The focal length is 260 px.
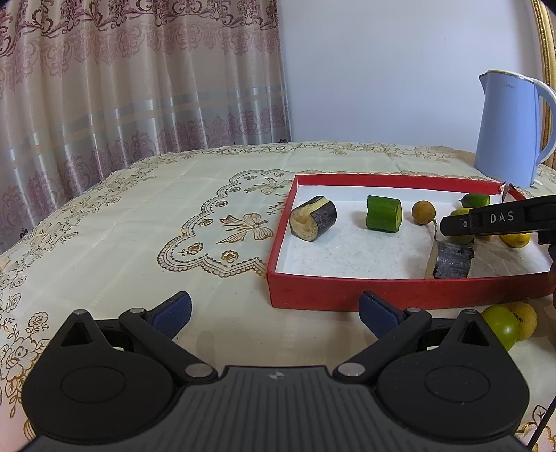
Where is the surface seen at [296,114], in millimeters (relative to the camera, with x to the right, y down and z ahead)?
(109, -610, 1273)

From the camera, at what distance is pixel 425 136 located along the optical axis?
3.249ft

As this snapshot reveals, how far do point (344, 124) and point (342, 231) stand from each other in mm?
1081

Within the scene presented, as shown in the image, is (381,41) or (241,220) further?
(381,41)

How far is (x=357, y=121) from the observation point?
1.126 m

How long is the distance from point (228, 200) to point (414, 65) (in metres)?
1.067

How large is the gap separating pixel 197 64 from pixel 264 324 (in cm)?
100.6

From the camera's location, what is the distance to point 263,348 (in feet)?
0.495

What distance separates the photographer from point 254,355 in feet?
0.480

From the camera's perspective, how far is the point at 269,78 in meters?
1.176

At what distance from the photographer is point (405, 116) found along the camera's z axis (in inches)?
39.15

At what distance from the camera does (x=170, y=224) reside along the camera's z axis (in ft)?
1.020

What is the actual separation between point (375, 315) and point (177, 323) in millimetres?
95

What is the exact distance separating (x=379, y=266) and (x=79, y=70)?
0.901 m

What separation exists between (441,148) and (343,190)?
1.511 ft

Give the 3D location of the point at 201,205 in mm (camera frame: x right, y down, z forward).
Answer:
(-103, -35, 350)

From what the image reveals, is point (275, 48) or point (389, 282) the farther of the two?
point (275, 48)

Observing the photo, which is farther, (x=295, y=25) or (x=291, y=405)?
(x=295, y=25)

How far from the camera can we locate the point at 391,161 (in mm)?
461

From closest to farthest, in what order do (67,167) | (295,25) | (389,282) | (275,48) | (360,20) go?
(389,282), (67,167), (360,20), (295,25), (275,48)

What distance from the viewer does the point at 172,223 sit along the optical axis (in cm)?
31.0

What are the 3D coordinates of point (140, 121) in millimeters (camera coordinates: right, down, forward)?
(-474, -382, 764)

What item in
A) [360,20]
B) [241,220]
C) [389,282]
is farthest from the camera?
[360,20]
